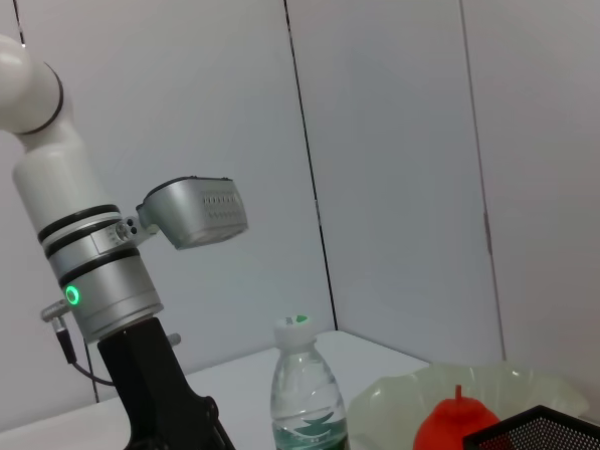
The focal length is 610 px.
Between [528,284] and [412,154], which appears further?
[412,154]

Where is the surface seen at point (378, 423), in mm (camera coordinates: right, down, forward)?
(78, 198, 609)

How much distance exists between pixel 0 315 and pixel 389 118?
58.7 cm

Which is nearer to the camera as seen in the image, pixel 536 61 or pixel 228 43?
pixel 536 61

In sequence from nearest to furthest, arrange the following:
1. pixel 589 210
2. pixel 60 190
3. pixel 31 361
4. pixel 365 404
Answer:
pixel 60 190 → pixel 589 210 → pixel 365 404 → pixel 31 361

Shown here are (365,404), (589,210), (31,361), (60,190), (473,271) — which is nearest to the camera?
(60,190)

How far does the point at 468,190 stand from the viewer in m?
0.687

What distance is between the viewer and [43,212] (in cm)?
43.8

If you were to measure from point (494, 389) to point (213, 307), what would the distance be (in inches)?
18.69

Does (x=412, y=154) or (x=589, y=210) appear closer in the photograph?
(x=589, y=210)

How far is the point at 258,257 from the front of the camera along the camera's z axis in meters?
0.991

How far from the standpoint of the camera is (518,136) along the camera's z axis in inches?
23.87

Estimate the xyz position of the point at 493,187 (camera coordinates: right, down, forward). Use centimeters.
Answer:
(20.8, -4.0, 65.2)

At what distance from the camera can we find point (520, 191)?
62.0 centimetres

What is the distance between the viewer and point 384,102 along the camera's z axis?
0.798 metres

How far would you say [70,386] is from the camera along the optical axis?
2.896 ft

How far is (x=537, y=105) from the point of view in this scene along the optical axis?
57.8 centimetres

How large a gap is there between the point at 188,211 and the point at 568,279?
1.237ft

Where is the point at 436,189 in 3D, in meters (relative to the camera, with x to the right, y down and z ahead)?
(0.166, -0.043, 0.738)

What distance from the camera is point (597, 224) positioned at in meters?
0.548

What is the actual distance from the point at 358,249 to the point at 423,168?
22.3 centimetres

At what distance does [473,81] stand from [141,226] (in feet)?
1.267

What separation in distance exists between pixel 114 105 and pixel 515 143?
22.04 inches
